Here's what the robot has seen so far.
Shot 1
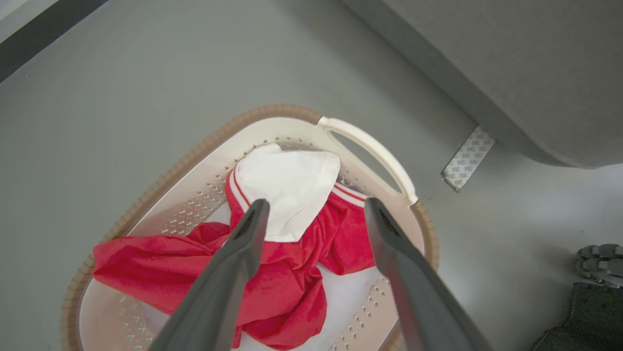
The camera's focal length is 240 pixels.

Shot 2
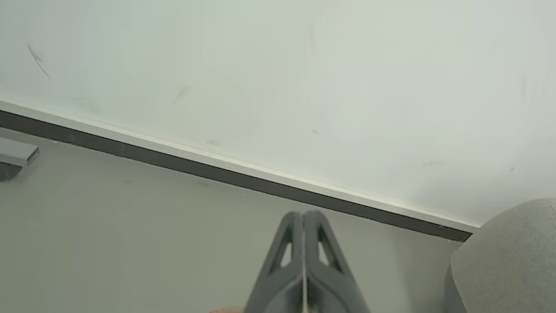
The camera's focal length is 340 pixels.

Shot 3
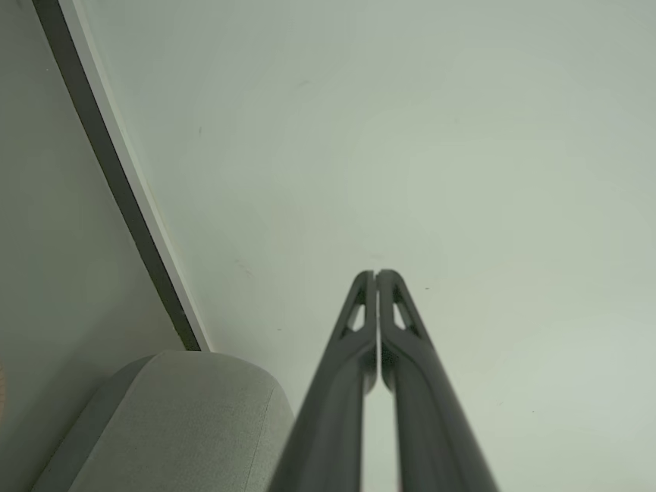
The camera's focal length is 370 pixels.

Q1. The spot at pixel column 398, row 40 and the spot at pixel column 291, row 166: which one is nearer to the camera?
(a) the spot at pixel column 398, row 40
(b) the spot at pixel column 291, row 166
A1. a

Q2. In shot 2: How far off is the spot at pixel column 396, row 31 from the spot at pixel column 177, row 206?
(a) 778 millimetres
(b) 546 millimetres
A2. b

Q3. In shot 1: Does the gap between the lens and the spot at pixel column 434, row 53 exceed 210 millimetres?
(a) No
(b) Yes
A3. b

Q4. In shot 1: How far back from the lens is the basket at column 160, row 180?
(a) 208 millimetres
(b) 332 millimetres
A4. a

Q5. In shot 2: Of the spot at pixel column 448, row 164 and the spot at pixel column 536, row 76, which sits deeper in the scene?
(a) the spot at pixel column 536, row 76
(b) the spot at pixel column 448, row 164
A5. b

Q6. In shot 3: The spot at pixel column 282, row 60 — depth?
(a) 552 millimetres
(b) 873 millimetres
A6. a

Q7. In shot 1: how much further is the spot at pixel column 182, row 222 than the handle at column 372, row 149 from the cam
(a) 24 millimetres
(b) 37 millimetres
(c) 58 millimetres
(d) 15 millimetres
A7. c

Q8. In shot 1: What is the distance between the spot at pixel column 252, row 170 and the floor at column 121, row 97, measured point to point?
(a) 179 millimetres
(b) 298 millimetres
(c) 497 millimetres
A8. b

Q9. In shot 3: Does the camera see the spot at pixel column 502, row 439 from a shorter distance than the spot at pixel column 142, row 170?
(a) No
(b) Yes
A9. a

